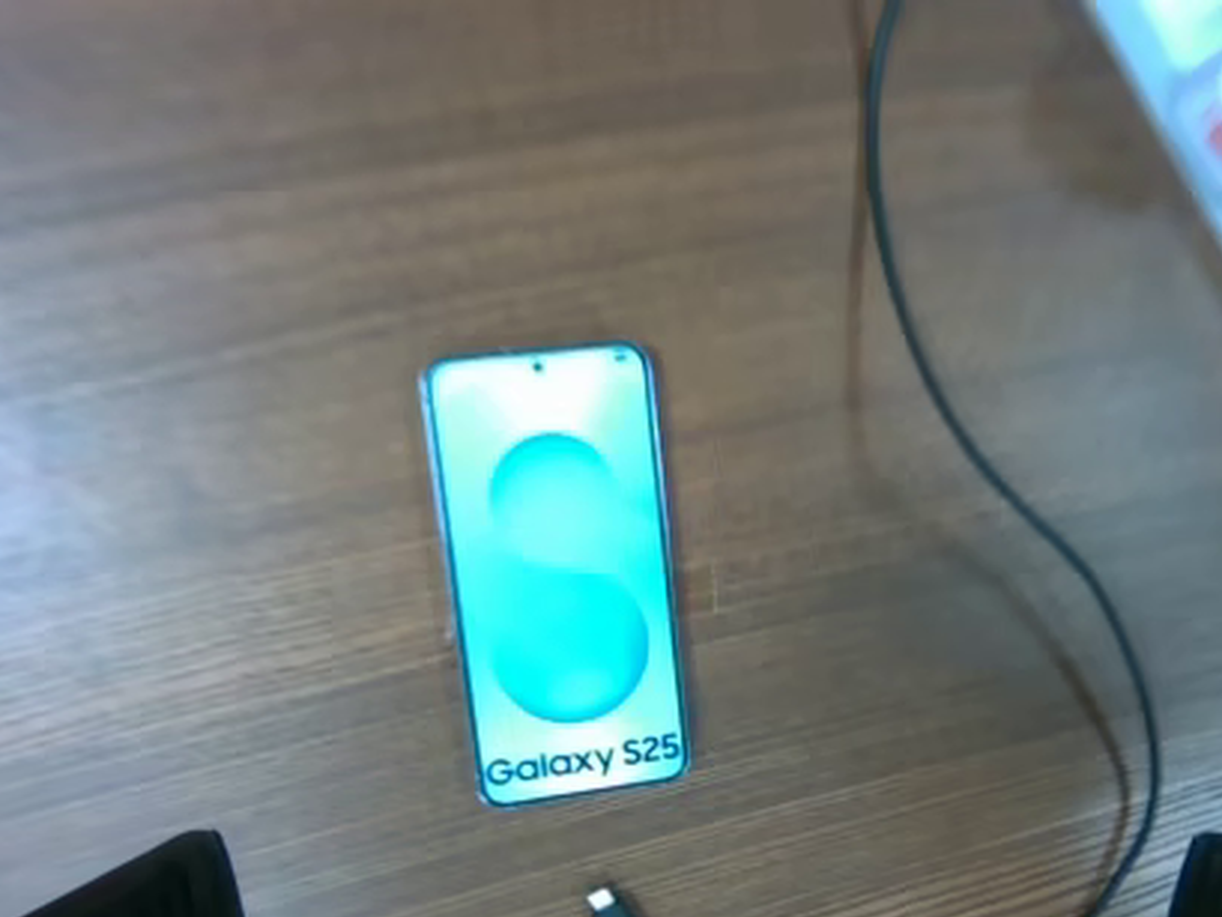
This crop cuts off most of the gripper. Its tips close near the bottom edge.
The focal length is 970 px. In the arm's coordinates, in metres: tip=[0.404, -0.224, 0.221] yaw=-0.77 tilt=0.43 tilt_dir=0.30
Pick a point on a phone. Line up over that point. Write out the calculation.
Phone: at (566, 598)
Going straight down, the gripper lands at: (564, 586)
Error right in the picture ≈ 0.000 m
Error up in the picture ≈ -0.004 m
Picture right, in the arm's axes = (cos(yaw), sin(yaw)) = (cos(-0.77), sin(-0.77)) = (0.718, -0.696)
Picture up, in the arm's axes = (-sin(yaw), cos(yaw)) = (0.696, 0.718)
Move = error right × picture right + error up × picture up = 0.000 × (0.718, -0.696) + (-0.004) × (0.696, 0.718) = (-0.003, -0.003) m
Target = tip + move = (0.404, -0.224) + (-0.003, -0.003) = (0.401, -0.227) m
Distance to move = √((-0.003)² + (-0.003)²) = 0.004 m
Lined up before moving (within 0.02 m)? 0.004 < 0.02, so yes
